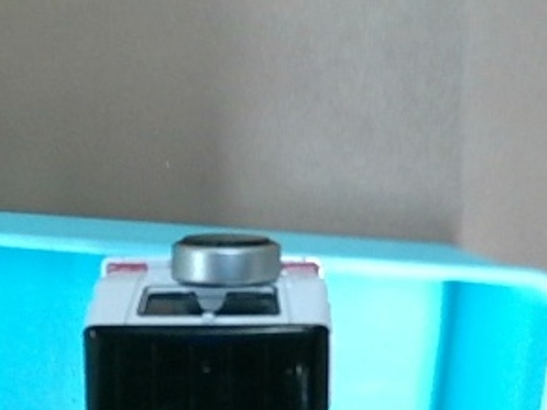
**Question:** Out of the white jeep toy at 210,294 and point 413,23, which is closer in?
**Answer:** The closer one is the white jeep toy at 210,294.

